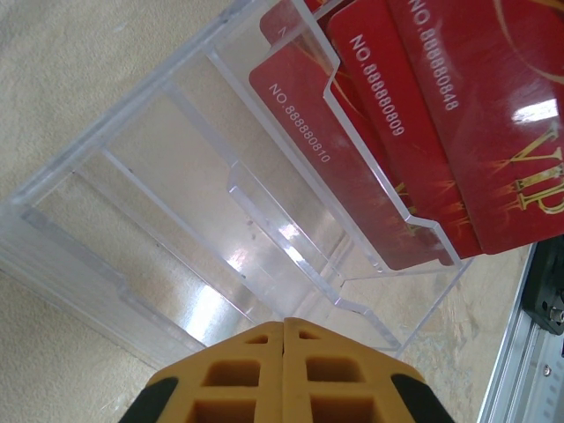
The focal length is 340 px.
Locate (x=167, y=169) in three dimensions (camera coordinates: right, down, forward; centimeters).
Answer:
(-3.7, -1.3, 11.5)

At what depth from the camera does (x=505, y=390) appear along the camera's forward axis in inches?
10.27

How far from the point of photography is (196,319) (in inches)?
4.86

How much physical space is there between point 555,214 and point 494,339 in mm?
201

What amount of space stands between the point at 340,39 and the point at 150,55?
2.59 inches

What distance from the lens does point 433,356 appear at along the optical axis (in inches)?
8.09

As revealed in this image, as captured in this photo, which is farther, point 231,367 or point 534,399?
point 534,399

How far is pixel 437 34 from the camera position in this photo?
74 millimetres

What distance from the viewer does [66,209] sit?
0.10m

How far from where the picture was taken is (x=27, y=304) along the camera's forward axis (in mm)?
96

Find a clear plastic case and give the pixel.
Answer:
(176, 220)

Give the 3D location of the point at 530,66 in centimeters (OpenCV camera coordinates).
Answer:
(5.5, -3.1, 7.4)

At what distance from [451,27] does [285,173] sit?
0.08 m

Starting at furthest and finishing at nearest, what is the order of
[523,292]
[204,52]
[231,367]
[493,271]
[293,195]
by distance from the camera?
1. [523,292]
2. [493,271]
3. [293,195]
4. [204,52]
5. [231,367]

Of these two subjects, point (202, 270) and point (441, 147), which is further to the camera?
point (202, 270)

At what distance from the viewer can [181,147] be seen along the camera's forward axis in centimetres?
11.8

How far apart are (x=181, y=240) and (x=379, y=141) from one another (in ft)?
0.24

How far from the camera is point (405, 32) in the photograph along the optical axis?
74mm
